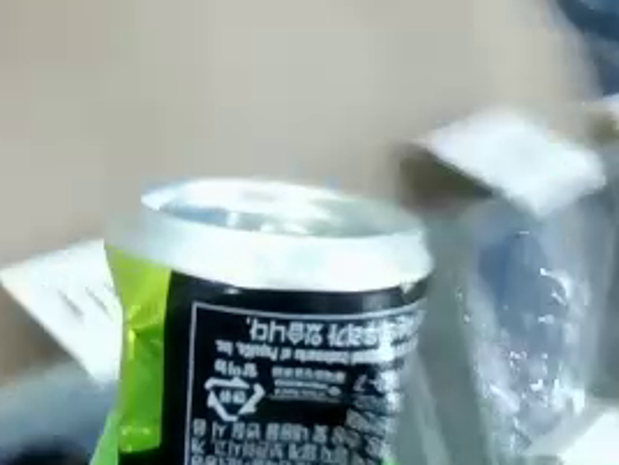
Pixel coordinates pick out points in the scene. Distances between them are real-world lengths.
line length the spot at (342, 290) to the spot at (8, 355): 14.2 inches.
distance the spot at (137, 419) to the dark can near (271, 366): 0.8 inches.
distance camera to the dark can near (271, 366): 4.5 inches.
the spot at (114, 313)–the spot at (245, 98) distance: 8.9 inches.
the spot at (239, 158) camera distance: 22.3 inches.
